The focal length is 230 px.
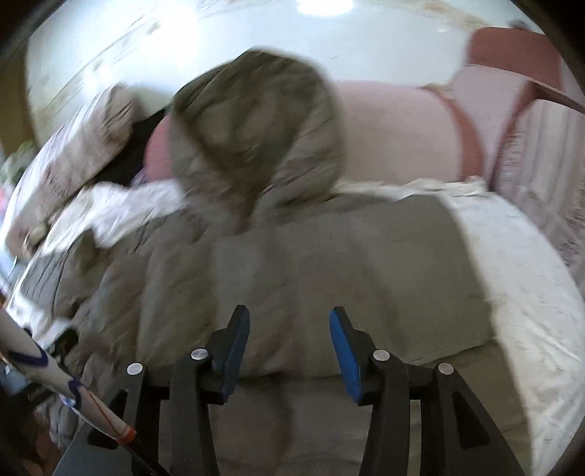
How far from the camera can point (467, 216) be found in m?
0.306

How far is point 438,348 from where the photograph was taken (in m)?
0.133

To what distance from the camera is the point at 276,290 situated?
185 mm

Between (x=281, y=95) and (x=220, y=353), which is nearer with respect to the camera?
(x=220, y=353)

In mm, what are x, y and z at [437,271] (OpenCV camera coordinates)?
(132, 17, 168)

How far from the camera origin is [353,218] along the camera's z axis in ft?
0.750

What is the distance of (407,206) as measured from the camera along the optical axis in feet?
0.743

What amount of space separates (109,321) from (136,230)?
21.6 centimetres

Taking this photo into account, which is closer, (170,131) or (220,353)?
(220,353)

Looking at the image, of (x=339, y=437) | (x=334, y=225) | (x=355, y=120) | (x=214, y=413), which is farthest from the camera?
(x=355, y=120)

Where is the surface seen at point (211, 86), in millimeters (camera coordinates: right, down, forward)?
(-113, -239, 244)

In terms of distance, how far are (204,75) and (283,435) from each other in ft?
1.380

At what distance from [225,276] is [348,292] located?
111 mm

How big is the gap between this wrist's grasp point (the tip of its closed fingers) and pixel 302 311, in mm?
43

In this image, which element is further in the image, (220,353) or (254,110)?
(254,110)

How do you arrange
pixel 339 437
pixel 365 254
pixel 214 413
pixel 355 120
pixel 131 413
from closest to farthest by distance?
pixel 131 413 < pixel 339 437 < pixel 214 413 < pixel 365 254 < pixel 355 120

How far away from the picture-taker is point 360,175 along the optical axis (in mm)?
389

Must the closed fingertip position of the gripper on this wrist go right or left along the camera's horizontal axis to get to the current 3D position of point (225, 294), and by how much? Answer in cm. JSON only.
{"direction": "left", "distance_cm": 5.7}

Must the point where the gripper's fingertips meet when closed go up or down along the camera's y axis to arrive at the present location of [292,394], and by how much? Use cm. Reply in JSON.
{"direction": "down", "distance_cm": 6.7}

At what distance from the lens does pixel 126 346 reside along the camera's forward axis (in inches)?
5.94

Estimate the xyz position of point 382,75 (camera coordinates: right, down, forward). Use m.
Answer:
(0.281, -0.534, 0.477)

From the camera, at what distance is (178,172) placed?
0.314 m

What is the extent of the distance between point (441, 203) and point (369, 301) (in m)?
0.170

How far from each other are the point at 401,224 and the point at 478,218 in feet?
0.818

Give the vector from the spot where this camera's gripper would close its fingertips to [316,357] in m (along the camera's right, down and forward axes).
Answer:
(0.018, 0.038, 0.016)

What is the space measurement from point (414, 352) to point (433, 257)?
0.296 feet

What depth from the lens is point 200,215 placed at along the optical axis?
0.313 m
